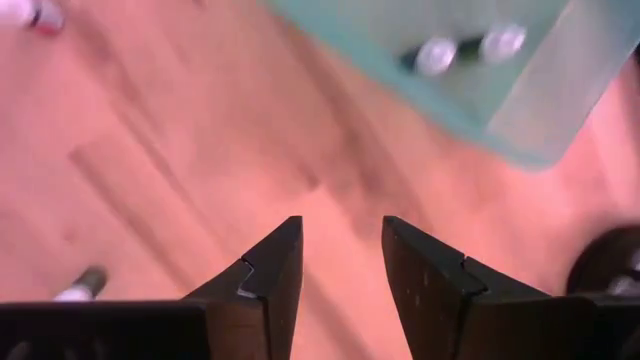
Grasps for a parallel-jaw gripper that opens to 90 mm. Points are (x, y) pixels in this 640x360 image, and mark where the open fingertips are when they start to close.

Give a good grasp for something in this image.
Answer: [[475, 19], [482, 77]]

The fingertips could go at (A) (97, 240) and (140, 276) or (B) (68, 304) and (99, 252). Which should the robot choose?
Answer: B

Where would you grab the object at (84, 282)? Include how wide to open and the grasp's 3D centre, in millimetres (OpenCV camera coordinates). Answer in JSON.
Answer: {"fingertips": [[37, 275], [136, 286]], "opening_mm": 62, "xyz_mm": [-159, 72, 223]}

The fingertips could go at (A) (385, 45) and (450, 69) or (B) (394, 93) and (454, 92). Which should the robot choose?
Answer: A

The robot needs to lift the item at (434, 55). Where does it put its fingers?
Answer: [[377, 49], [456, 70]]

